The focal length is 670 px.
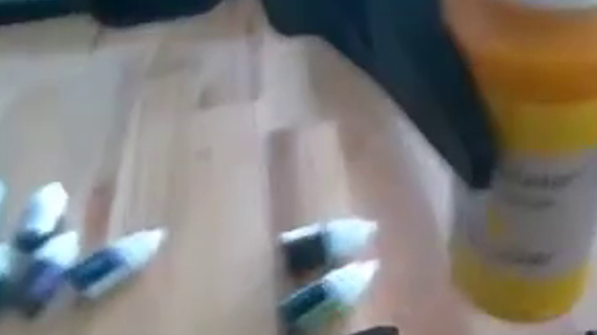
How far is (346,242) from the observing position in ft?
1.08

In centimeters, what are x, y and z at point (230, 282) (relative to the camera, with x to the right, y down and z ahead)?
(-3.2, 5.7, 34.2)

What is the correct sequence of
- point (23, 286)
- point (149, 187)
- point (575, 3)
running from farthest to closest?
point (149, 187) > point (23, 286) > point (575, 3)

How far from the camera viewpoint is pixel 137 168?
0.43m

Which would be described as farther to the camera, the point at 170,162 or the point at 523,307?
the point at 170,162

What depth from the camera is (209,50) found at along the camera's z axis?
0.54 m

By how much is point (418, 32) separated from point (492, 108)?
18mm

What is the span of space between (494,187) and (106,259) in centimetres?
26.9

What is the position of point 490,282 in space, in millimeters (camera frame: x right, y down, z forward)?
(38, 22, 126)

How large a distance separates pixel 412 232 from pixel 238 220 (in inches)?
3.81

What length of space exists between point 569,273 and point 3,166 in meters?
0.41

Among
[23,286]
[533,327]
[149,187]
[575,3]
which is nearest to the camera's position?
[575,3]

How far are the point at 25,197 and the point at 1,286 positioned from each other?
0.278 feet

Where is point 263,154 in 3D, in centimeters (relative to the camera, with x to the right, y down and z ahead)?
(-1.9, -0.7, 42.2)

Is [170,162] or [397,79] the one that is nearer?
[397,79]

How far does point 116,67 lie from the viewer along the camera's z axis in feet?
1.78

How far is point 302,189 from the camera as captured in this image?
38.9cm

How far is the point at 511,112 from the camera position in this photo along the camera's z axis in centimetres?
10.0

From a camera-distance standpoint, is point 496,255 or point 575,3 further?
point 496,255

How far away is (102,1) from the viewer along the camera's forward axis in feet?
0.56

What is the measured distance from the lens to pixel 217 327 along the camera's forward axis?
32.0 centimetres

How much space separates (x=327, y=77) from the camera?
479 millimetres

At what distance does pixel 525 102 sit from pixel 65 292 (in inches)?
12.15
